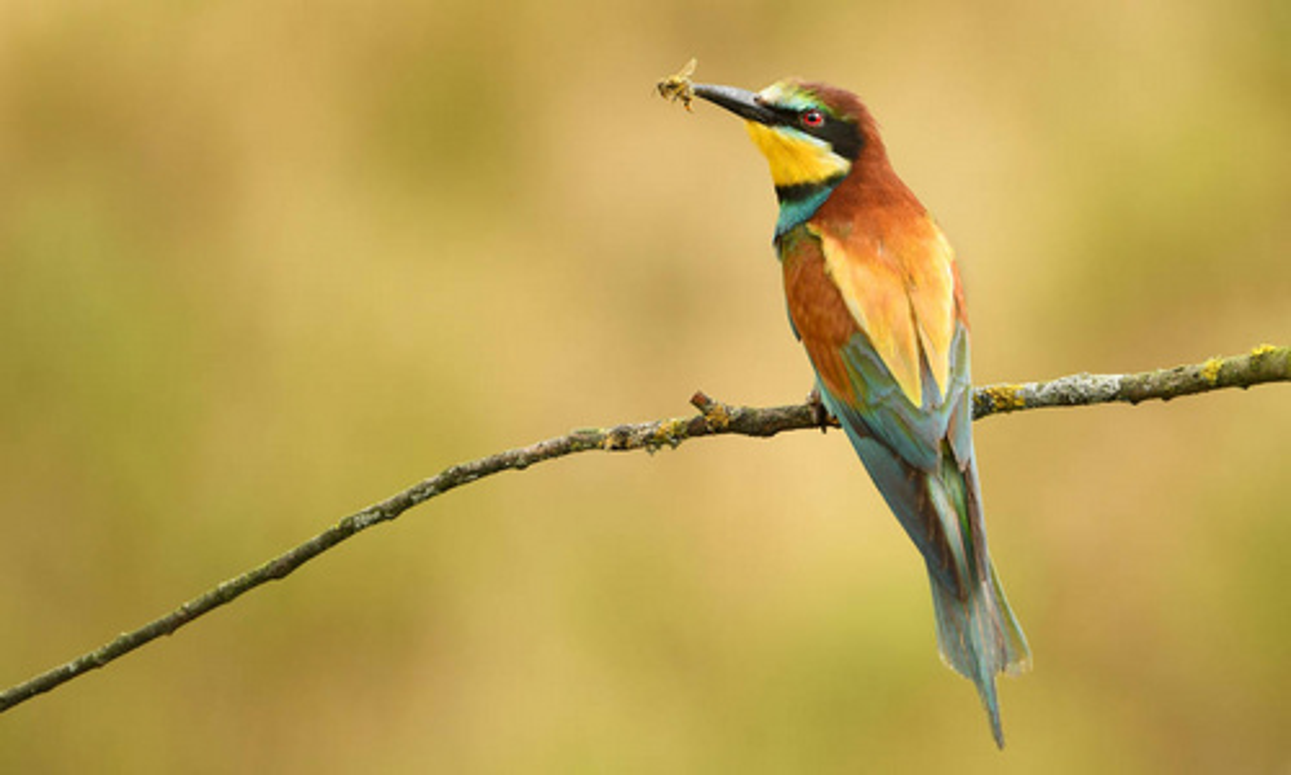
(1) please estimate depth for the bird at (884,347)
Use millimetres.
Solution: I'd estimate 655 millimetres.
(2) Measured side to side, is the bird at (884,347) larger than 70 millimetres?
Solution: No
